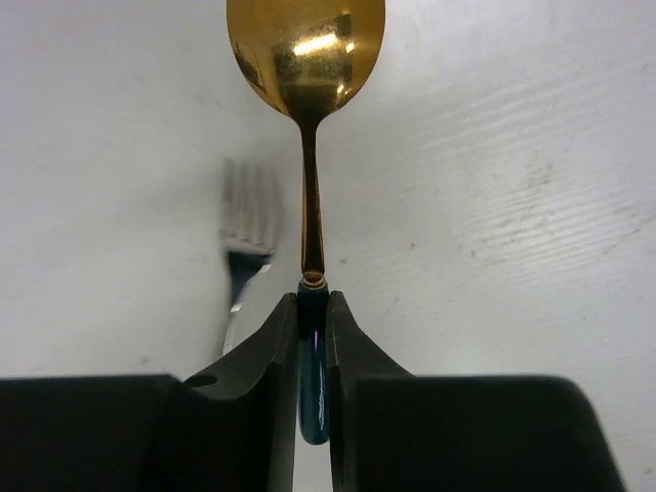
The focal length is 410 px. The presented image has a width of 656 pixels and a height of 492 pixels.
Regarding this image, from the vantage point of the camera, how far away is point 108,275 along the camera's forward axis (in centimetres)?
19.9

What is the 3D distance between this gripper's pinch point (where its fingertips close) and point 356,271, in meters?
0.043

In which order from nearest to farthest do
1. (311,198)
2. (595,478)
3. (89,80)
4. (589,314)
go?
1. (595,478)
2. (311,198)
3. (89,80)
4. (589,314)

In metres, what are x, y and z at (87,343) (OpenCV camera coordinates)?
(-0.132, 0.052, 0.218)

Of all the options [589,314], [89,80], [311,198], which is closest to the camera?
[311,198]

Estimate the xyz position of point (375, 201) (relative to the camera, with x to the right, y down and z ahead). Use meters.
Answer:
(0.019, -0.020, 0.173)

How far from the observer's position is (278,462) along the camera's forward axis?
6.4 cm

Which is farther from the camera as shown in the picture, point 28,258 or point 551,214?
point 28,258

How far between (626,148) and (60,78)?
8.97 inches

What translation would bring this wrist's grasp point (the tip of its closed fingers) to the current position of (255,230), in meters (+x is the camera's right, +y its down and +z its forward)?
(-0.028, -0.028, 0.034)

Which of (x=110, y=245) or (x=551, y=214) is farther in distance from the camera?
(x=110, y=245)

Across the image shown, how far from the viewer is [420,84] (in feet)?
0.504

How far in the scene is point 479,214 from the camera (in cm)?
17.2

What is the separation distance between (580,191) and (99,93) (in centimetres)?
20.1

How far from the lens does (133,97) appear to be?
164 millimetres

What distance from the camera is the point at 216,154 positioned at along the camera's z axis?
171 millimetres

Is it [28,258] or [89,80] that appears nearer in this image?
[89,80]

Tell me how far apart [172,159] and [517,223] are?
150 millimetres

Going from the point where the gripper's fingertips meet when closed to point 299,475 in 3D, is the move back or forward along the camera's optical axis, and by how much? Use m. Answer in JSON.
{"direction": "back", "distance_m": 0.060}

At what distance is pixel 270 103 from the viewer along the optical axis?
12.9 centimetres

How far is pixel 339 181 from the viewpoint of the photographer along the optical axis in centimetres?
17.1

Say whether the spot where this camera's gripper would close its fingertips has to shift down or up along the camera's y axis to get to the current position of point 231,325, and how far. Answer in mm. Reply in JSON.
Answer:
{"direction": "down", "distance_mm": 20}

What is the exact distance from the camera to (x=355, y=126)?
6.36 inches

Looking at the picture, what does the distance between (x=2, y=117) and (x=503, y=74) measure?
206mm

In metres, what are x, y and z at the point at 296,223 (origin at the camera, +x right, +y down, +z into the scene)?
(-0.015, -0.011, 0.180)

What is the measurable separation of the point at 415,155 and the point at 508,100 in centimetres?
4.0
